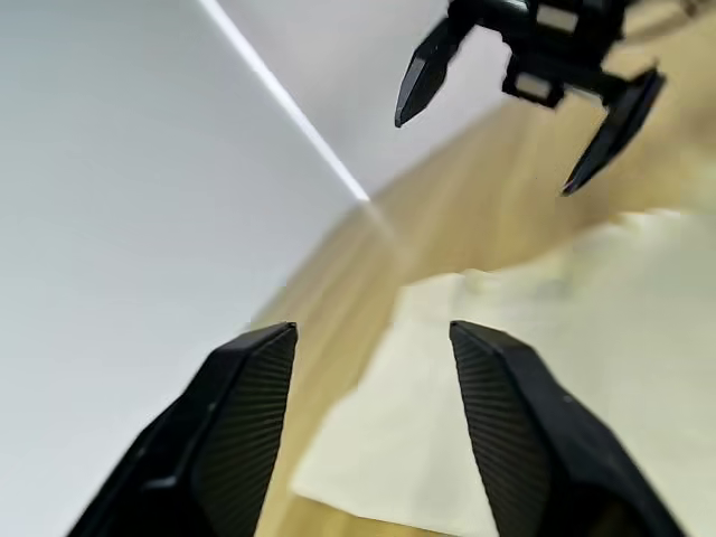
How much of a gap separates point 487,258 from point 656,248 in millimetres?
136

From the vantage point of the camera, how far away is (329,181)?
1045 millimetres

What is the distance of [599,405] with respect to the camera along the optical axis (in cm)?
18.1

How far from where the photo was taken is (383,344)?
35.5 cm

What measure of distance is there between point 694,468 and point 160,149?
947 millimetres

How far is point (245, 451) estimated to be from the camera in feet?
0.22

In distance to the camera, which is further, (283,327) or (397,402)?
(397,402)

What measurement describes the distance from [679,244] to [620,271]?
0.04 m

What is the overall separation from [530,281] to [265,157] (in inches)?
33.01

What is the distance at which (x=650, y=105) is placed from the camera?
192 mm

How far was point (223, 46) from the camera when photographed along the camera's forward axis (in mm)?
897

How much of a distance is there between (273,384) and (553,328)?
0.714ft

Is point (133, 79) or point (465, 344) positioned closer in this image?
point (465, 344)

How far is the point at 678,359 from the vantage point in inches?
6.81

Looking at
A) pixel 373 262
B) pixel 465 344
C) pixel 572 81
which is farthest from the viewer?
pixel 373 262

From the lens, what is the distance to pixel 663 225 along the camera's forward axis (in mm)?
240

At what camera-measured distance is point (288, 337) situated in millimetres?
91

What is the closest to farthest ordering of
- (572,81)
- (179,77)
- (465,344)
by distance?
(465,344)
(572,81)
(179,77)

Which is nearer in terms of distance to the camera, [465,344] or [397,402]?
[465,344]

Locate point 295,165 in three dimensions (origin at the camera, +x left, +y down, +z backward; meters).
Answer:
(0.197, -0.367, -0.980)

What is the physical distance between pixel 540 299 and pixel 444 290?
10.0cm

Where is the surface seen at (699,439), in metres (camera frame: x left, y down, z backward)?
(-0.147, 0.064, -0.145)

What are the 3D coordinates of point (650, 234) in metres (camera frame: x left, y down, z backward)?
(-0.204, -0.041, -0.241)
